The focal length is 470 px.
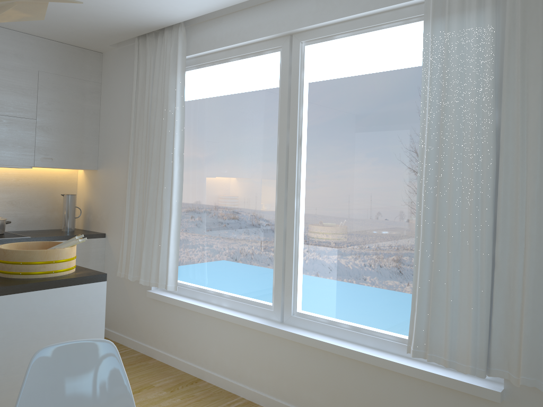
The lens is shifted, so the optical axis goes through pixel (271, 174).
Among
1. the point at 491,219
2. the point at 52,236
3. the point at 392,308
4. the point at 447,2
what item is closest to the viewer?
the point at 491,219

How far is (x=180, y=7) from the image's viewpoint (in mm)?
3369

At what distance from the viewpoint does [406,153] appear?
2604 millimetres

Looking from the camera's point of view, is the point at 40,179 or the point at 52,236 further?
the point at 40,179

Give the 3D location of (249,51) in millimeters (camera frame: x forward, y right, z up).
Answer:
(3387, -159, 883)

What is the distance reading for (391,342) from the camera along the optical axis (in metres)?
2.58

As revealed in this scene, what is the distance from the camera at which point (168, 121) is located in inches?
147

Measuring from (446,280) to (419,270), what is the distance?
0.14m

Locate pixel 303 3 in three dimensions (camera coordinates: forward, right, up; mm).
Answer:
(3011, 202, 1091)

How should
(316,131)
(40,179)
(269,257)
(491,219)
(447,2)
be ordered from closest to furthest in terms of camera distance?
1. (491,219)
2. (447,2)
3. (316,131)
4. (269,257)
5. (40,179)

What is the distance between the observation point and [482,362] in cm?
209

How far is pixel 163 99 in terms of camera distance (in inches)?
151

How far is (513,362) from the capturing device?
2.04m

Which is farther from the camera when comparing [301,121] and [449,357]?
[301,121]

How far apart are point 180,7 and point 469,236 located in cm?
247

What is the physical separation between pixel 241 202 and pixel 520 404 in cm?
205

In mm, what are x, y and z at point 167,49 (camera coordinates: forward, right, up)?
(3806, -841, 1013)

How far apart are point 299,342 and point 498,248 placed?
4.34 feet

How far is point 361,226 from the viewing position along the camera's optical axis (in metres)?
2.77

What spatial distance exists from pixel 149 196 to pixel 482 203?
2.57 m

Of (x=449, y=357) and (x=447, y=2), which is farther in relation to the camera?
(x=447, y=2)

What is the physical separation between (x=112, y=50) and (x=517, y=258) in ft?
12.8

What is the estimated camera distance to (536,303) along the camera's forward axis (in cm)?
199
